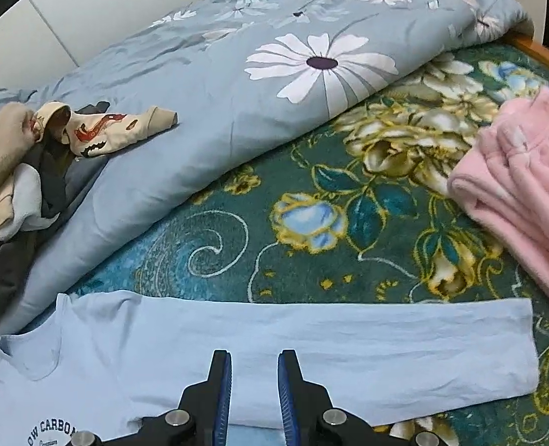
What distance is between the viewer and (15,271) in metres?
0.31

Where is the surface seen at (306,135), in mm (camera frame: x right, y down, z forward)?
(41, -111, 378)

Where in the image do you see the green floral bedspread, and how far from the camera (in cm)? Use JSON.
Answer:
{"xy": [352, 237], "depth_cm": 28.3}

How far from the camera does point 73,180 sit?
1.234 ft

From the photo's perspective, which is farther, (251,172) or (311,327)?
(251,172)

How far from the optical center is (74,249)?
331 millimetres

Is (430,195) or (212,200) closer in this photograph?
(430,195)

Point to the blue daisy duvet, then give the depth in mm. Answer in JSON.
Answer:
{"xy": [253, 87], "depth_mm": 384}

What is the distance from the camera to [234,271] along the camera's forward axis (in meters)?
0.29

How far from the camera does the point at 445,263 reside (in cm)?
24.4

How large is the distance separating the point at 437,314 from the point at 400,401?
77 millimetres

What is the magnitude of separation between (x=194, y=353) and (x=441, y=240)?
0.819ft

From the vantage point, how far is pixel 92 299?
0.983 feet

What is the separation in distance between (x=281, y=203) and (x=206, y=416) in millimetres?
267

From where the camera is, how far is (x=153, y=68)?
0.61 m

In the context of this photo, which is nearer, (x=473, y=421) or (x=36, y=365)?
(x=473, y=421)

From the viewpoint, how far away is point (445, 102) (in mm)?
369

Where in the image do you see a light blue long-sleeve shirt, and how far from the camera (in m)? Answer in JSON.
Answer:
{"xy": [103, 377], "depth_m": 0.248}

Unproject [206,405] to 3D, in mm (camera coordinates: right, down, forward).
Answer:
(-20, 53, 78)
